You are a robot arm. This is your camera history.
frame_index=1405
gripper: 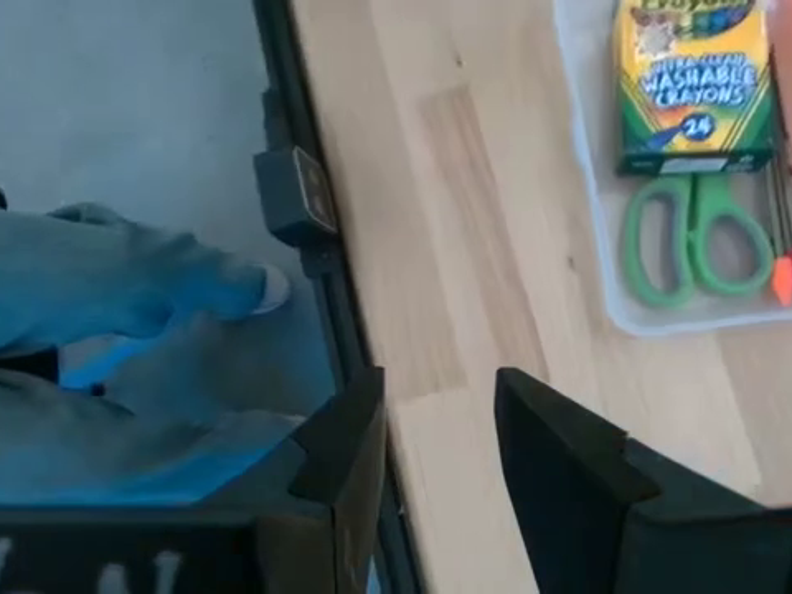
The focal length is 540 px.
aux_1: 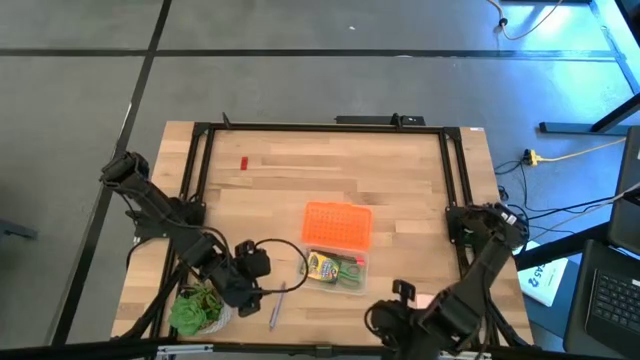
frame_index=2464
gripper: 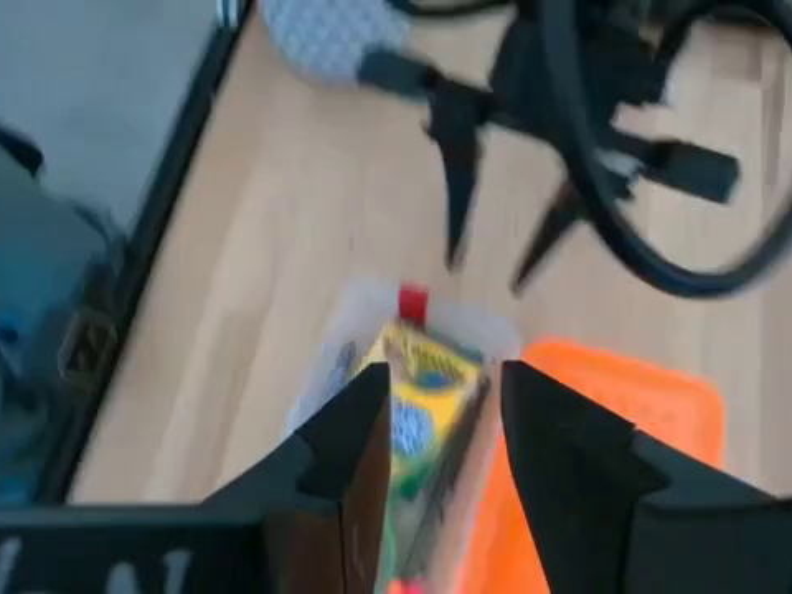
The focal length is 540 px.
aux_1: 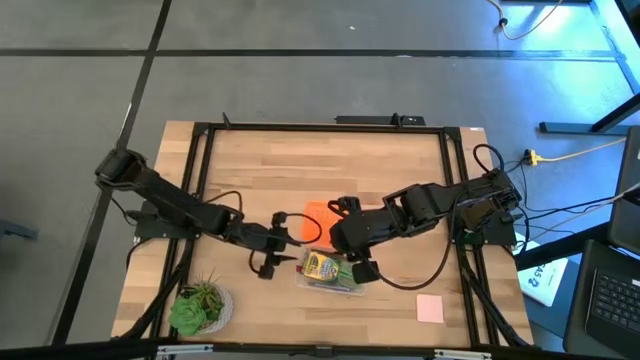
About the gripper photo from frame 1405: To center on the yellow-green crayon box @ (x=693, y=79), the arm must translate right.
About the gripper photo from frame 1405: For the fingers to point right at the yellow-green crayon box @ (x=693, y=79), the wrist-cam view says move up.
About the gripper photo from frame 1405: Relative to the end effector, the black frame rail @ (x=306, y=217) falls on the left.
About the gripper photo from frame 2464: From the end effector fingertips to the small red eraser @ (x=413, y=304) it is 0.29 metres.
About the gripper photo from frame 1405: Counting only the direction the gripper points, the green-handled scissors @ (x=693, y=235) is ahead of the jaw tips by 0.19 metres.
